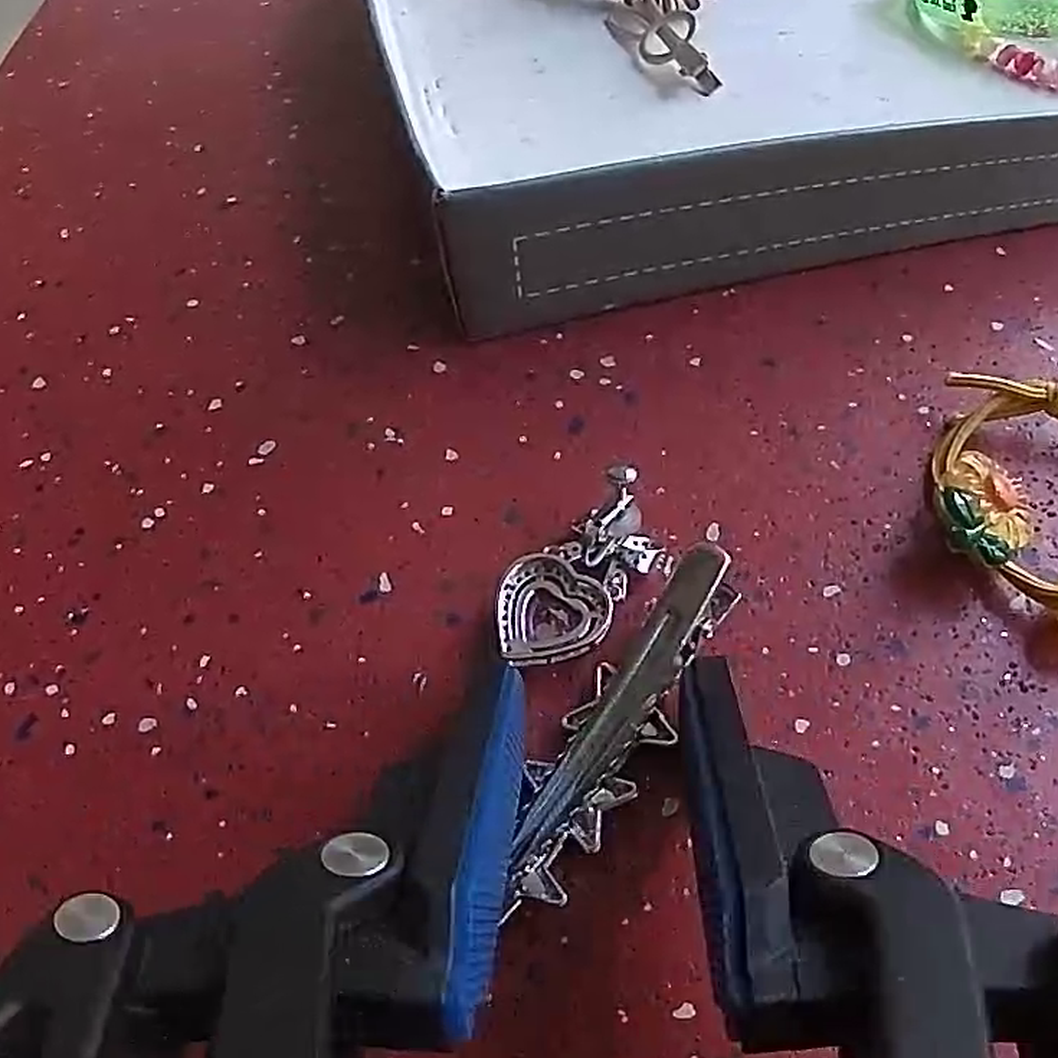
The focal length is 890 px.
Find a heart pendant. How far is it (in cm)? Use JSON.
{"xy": [557, 613], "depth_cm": 13.7}
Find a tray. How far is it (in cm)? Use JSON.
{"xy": [589, 184], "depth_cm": 15.2}
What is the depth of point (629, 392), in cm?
16.9
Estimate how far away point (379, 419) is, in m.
0.167
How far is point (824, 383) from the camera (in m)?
0.169
